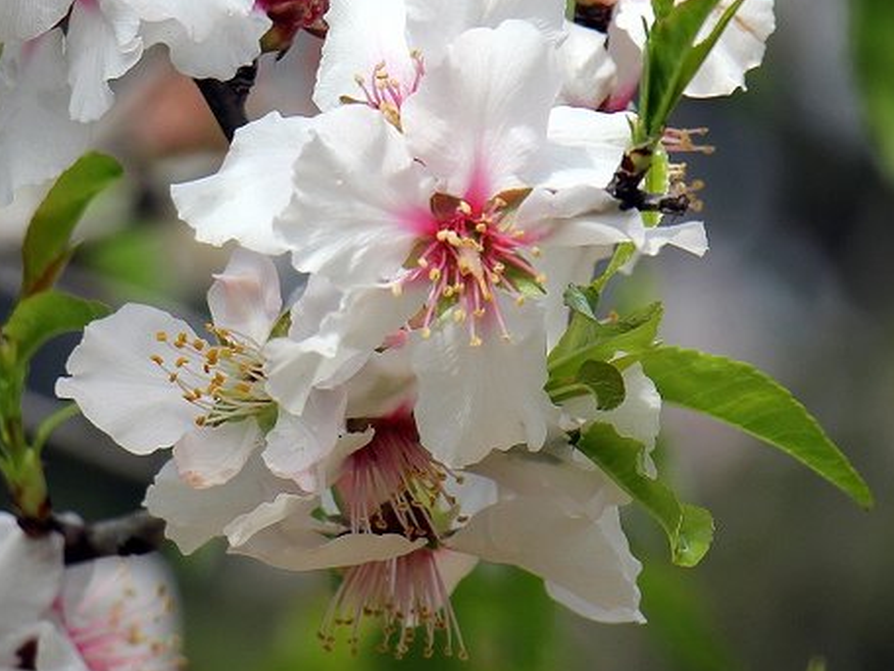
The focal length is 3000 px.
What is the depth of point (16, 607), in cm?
25.0
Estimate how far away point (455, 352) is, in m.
0.225
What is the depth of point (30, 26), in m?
0.241
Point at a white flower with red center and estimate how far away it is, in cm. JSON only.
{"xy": [422, 530], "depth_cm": 23.9}
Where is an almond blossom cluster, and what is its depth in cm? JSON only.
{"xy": [440, 250], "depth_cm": 22.9}
